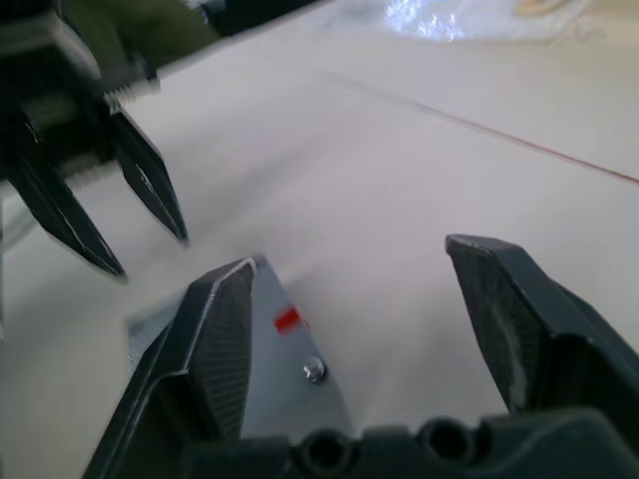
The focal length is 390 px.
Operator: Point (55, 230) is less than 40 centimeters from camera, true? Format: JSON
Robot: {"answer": true}
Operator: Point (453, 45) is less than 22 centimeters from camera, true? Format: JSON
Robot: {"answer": false}
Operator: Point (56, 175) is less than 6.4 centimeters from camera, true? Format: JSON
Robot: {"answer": false}
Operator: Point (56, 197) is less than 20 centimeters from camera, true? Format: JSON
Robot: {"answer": true}
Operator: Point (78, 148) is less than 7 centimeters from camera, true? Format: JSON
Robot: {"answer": false}
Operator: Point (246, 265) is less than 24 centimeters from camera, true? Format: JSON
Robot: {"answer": true}
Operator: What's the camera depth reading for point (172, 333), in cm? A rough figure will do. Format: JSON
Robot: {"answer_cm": 7}
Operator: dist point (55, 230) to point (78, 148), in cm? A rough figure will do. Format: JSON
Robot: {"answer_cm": 4}
